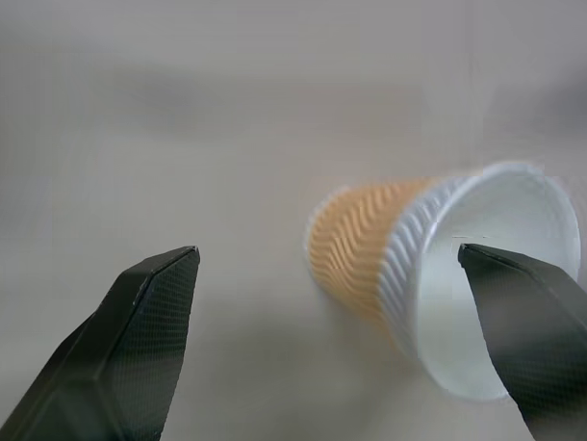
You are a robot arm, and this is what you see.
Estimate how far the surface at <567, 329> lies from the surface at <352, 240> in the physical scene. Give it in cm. 9.2 cm
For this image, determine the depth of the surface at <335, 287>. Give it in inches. 6.8 in
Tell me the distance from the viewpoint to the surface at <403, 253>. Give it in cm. 11.8 cm
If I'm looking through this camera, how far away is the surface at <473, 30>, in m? 0.230 m
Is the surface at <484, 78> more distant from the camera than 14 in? Nope
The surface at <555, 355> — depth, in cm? 6.8 cm
